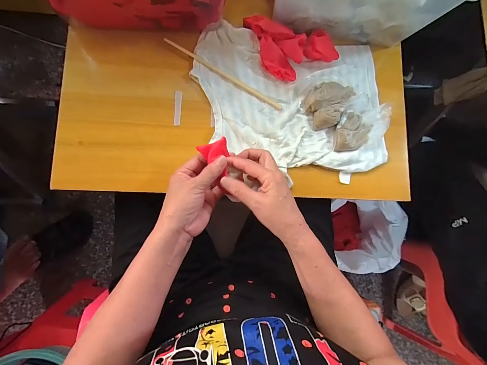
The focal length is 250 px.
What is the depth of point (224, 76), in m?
0.416
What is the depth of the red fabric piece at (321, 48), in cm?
42.9
